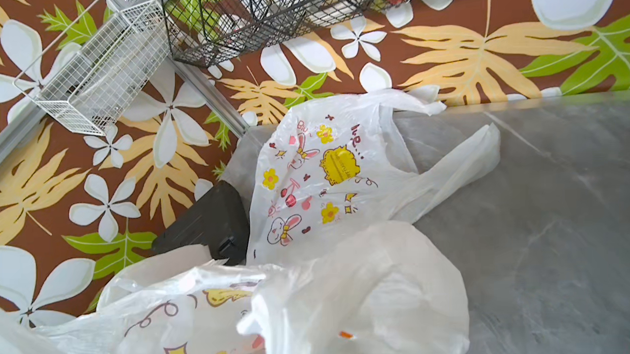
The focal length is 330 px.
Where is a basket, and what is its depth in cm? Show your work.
Position in the image: (96, 84)
Edges: (47, 113), (166, 37)
Apparent size = √((166 - 47)² + (113 - 37)²) = 141 px
Actual size ≈ 26.1 cm
Depth = focal length × actual size / apparent size = 330 × 26.1 / 141 = 61.1 cm
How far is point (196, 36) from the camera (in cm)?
77.2
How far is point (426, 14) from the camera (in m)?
0.497
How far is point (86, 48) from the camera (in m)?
0.699
